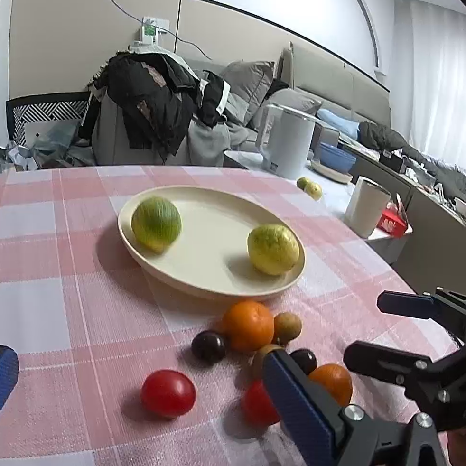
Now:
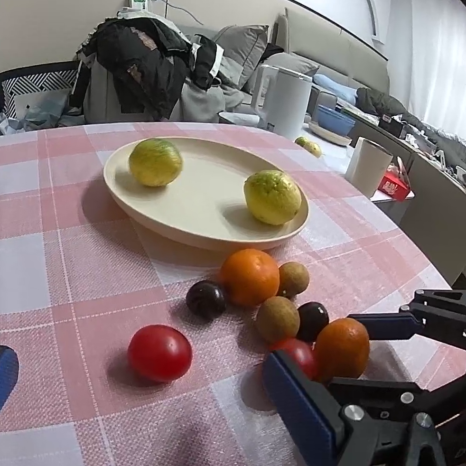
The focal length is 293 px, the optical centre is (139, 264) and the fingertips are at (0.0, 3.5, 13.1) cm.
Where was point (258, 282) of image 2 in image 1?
[254, 332]
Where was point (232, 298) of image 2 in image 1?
[232, 345]
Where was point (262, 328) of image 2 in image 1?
[256, 372]
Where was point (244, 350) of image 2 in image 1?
[240, 391]
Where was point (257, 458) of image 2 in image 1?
out of view
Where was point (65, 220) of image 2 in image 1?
[81, 266]
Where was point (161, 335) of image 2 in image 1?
[169, 378]
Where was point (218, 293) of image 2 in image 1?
[219, 341]
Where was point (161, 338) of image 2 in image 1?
[170, 380]
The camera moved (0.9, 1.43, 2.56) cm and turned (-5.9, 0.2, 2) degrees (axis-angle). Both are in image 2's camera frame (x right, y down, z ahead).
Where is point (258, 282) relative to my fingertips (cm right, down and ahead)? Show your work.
In image 1: (254, 332)
Lens distortion: too large to triangulate
Depth by eye ≈ 17.7 cm
Right of the camera ≈ 7.6 cm
Down from the camera ≈ 1.2 cm
From the fingertips = (right, down, depth) - fingertips = (7.6, 1.2, 17.7) - (0.0, 3.5, 13.1) = (7.6, -2.3, 4.6) cm
Would closing now pinch that exact spot? no
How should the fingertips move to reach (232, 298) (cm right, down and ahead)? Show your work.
In image 1: (232, 345)
Lens distortion: too large to triangulate
Depth by eye ≈ 18.8 cm
Right of the camera ≈ 6.2 cm
Down from the camera ≈ 2.2 cm
From the fingertips = (right, down, depth) - fingertips = (6.2, 2.2, 18.8) - (0.0, 3.5, 13.1) = (6.2, -1.3, 5.7) cm
Would closing now pinch that exact spot? no
